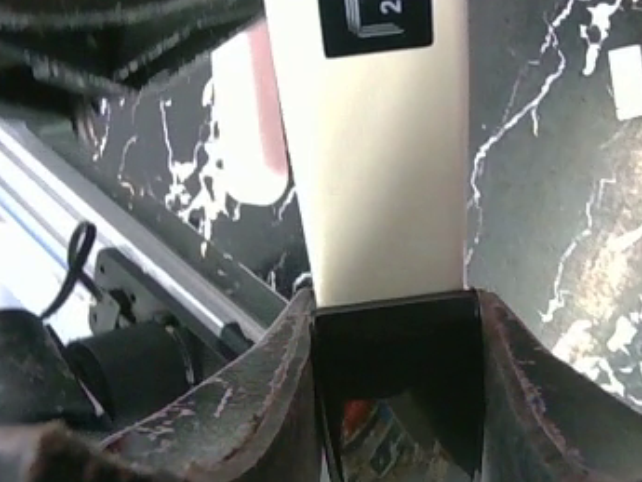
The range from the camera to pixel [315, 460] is 12.7 cm.
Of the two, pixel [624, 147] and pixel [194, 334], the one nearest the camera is pixel [624, 147].
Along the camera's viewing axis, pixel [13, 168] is 62.0 cm out.
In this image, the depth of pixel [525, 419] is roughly 8.6 cm.
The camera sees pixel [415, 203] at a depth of 12.3 cm.
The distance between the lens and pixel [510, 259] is 30.4 cm.
